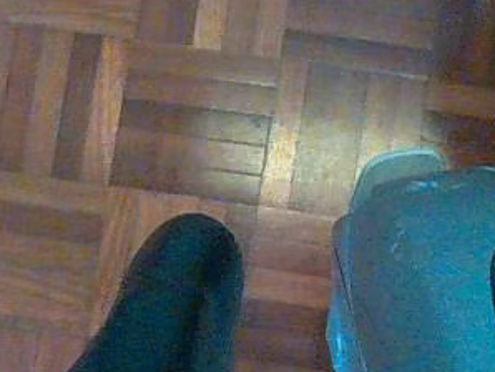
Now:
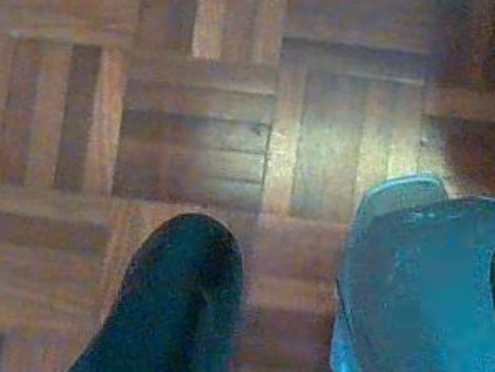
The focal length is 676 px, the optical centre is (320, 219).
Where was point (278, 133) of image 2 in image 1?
[278, 126]
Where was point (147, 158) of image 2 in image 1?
[145, 148]
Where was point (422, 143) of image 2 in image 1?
[423, 139]
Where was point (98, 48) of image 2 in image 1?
[99, 37]
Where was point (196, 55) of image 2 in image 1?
[197, 46]
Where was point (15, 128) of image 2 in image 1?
[14, 115]
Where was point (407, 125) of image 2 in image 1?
[409, 120]
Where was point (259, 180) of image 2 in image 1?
[259, 172]
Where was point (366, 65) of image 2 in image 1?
[368, 59]
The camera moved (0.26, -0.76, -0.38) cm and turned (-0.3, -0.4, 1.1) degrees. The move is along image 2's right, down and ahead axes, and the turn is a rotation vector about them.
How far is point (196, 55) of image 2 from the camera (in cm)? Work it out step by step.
In image 1: (197, 46)
Lens distortion: small
With the camera's turn undone = (197, 46) rotated by (0.3, 0.4, -1.1) degrees = (198, 45)
Parallax in y = 45 − 55 = -10 px
Pixels from centre = 45 − 219 = -174 px
Depth = (focal length × move down − pixels from centre × move ahead) / parallax = (676 × (-0.76) − (-174) × (-0.38)) / (-10) = (-513.76 − 66.12) / (-10) = -579.88 / (-10) = 58.0 cm
